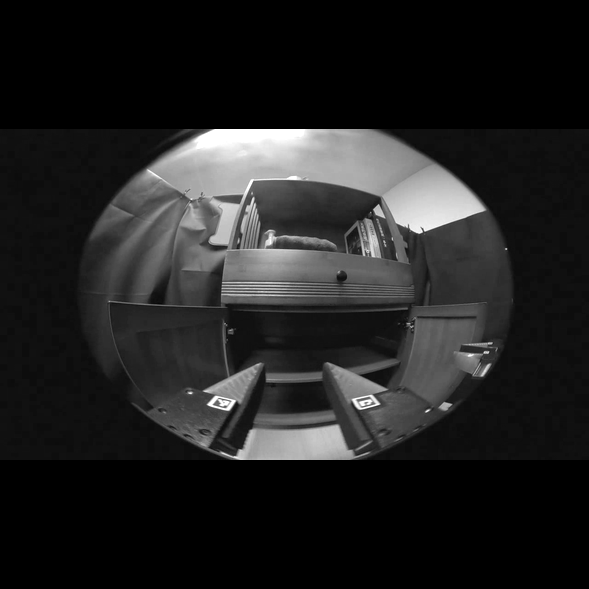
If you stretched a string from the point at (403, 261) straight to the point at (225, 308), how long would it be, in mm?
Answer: 554
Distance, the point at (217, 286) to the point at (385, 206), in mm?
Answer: 893
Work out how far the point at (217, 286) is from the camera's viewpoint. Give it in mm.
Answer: 638
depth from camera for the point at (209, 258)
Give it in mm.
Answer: 630
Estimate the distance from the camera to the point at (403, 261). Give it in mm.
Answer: 385
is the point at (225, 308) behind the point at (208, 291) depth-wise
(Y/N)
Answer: N.
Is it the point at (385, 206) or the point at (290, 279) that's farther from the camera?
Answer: point at (385, 206)
